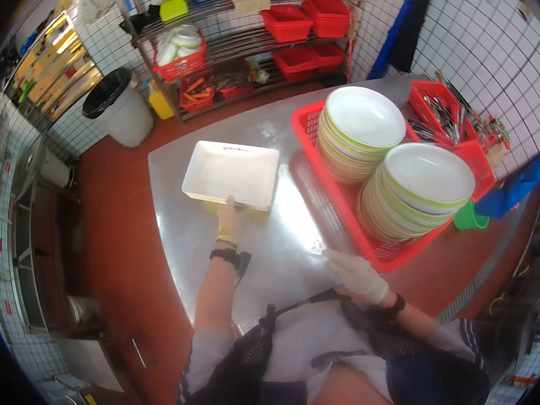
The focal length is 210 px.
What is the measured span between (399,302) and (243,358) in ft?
1.129

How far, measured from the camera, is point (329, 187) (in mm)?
549

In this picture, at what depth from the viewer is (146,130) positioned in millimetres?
1578

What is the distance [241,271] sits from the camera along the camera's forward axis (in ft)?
1.709

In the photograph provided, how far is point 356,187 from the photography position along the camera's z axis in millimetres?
629

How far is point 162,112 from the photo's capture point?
1575 millimetres

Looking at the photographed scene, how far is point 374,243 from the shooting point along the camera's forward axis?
2.194 feet

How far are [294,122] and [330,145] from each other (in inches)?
5.27

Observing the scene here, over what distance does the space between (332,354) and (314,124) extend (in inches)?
26.97

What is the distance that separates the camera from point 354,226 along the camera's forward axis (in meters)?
0.507

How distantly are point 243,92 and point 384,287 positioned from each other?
5.934 feet

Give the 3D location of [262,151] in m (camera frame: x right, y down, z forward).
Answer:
(-0.027, -0.169, 0.677)

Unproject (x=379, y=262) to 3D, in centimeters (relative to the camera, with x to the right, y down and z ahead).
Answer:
(28.7, 16.4, 48.1)

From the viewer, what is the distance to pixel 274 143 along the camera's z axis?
0.772 metres

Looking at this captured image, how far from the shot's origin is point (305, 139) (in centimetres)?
59.1

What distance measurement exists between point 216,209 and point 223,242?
0.129 meters

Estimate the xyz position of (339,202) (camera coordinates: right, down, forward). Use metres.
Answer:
(0.184, 0.001, 0.526)
